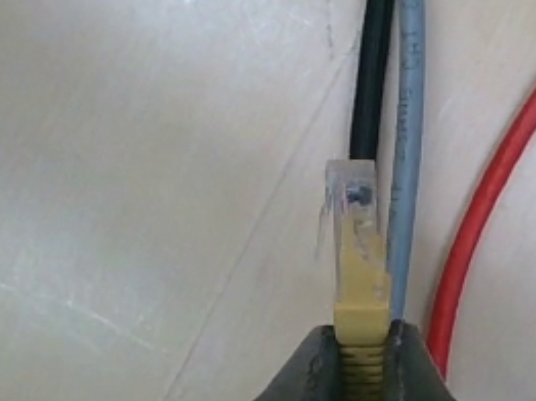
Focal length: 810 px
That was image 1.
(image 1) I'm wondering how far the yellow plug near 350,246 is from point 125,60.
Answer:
3.8 in
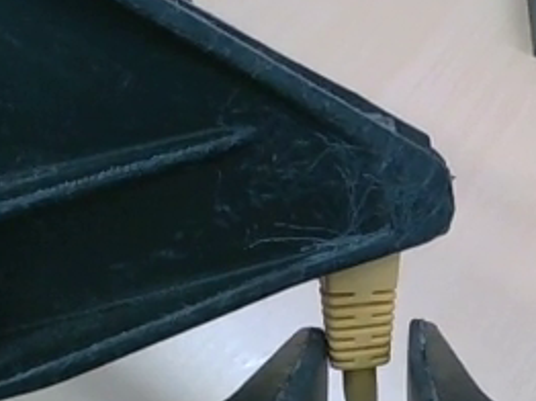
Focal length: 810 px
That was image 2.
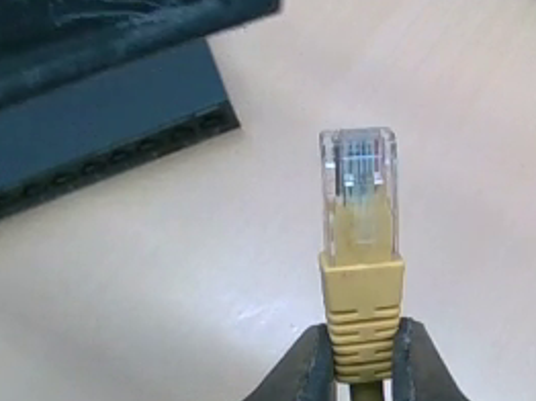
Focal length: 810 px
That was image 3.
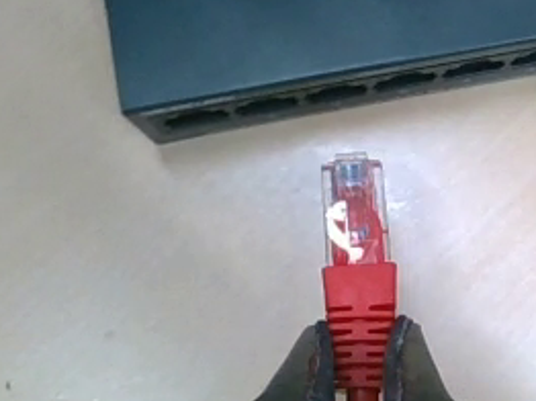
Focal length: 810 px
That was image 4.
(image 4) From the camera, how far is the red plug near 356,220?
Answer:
5.7 in
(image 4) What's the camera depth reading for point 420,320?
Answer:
6.7 in
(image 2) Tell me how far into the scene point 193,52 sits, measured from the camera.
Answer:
4.6 in
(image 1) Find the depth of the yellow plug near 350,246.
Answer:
5.3 in
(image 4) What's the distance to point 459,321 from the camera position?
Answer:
6.6 in
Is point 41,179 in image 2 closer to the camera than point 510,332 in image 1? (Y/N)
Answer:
Y
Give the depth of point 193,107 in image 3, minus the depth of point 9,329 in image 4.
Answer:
8.5 in
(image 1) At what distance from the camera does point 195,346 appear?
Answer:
8.2 in
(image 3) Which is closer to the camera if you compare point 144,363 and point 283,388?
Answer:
Point 283,388
